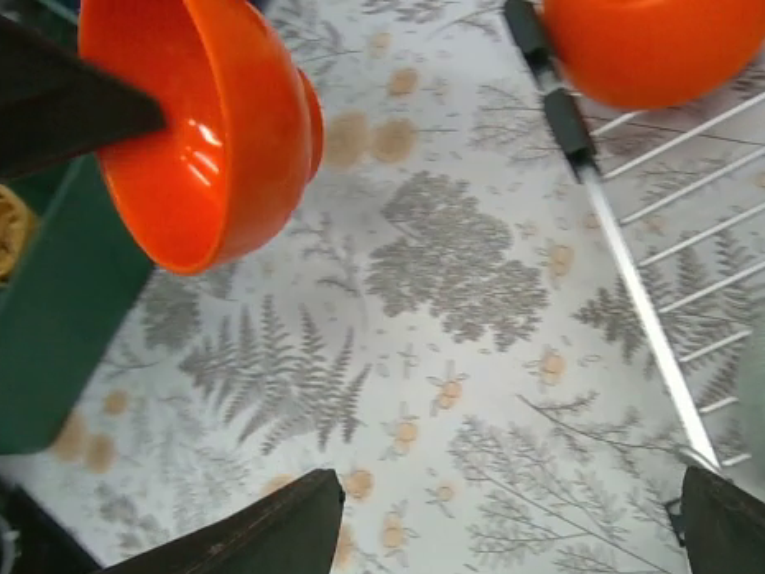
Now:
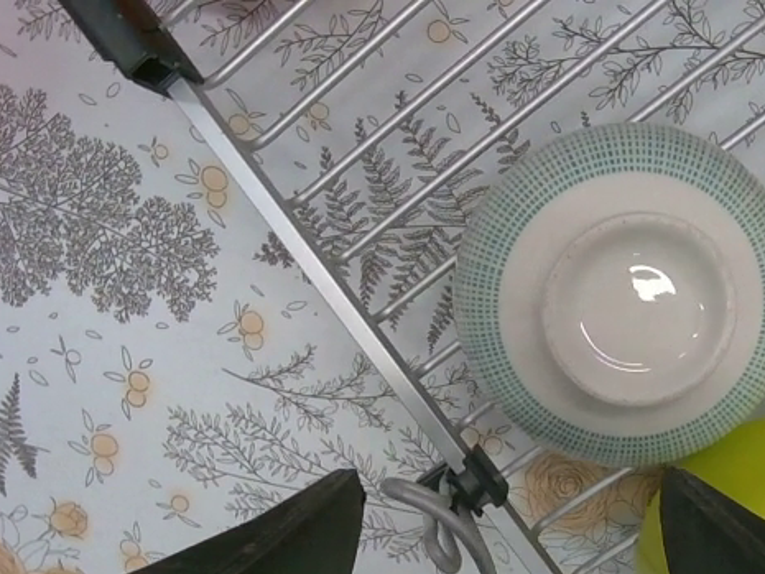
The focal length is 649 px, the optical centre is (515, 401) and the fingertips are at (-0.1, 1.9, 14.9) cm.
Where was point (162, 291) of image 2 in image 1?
[494, 326]
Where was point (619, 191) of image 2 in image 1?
out of view
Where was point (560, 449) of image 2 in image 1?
out of view
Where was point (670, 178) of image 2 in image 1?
out of view
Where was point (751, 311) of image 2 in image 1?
out of view
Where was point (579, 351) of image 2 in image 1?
out of view
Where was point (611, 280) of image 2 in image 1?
out of view
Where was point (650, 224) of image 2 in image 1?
out of view
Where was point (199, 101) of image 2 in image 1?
[598, 184]
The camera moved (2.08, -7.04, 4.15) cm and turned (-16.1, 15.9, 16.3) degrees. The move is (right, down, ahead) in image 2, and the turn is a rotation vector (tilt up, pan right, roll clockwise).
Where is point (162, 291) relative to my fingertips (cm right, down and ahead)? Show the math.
In image 1: (494, 326)
Lens distortion: small
With the camera's turn undone = (494, 326) rotated by (16.1, -15.9, -16.3) degrees = (248, 159)
Disparity in y = 159 − 291 = -132 px
Pixels from centre = 159 − 401 = -242 px
Depth = (focal length × move down − pixels from centre × move ahead) / disparity = (649 × (-7.04) − (-242) × 4.15) / (-132) = (-4568.96 − (-1004.3)) / (-132) = -3564.66 / (-132) = 27.0 cm
Right of the camera ≈ -14.9 cm
Down from the camera ≈ -4.6 cm
From the fingertips = (right, down, depth) − fingertips = (-14.9, -4.6, 27.0) − (-0.1, 1.9, 14.9) = (-14.8, -6.5, 12.1) cm
Between the fingers? no
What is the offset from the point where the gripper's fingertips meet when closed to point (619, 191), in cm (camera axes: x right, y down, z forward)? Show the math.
In image 1: out of view, so can't triangulate
Estimated depth ≈ 16.6 cm
Right of the camera = (x − centre x) × depth / focal length = (619 − 515) × 16.6 / 649 = 2.7 cm
Down from the camera = (y − centre y) × depth / focal length = (191 − 401) × 16.6 / 649 = -5.4 cm
From the fingertips = (right, down, depth) − fingertips = (2.7, -5.4, 16.6) − (-0.1, 1.9, 14.9) = (2.8, -7.3, 1.7) cm
Between the fingers? no
